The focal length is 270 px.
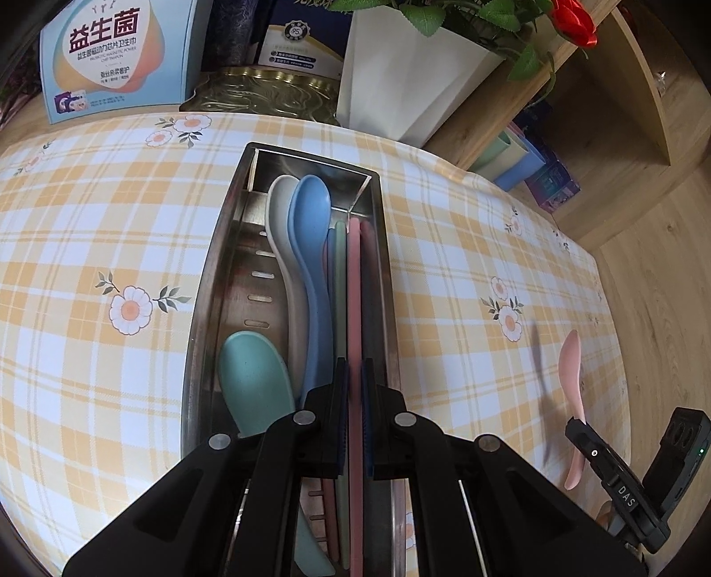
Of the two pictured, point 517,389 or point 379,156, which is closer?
point 517,389

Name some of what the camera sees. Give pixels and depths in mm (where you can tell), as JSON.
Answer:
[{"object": "blue spoon", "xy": [309, 231], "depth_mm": 165}, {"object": "cream spoon", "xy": [278, 222], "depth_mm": 159}, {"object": "steel tray", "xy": [202, 302], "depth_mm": 104}, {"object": "teal spoon", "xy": [256, 382], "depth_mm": 120}, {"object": "pink chopstick", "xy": [354, 289], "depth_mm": 150}, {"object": "desk", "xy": [111, 231]}]

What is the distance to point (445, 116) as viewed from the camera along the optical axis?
9.88 inches

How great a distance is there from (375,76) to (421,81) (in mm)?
46

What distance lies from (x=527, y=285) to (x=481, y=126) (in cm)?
19.7

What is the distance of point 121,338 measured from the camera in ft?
0.367

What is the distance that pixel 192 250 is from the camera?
0.151 meters

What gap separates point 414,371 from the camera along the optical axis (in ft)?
0.577

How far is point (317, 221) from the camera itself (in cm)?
17.1

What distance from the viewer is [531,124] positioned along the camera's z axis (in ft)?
1.544

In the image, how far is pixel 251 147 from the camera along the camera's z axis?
0.152 m

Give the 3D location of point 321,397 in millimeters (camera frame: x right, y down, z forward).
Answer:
(-12, 37, 93)

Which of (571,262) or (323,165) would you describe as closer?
(323,165)

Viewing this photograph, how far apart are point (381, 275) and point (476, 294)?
0.130 metres

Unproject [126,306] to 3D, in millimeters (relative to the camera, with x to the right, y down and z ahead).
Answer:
(-134, 6, 120)

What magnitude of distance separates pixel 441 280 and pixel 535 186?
1.706 ft

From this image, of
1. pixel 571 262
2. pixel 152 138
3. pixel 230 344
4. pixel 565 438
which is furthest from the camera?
pixel 571 262

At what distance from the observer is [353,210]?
0.664 ft
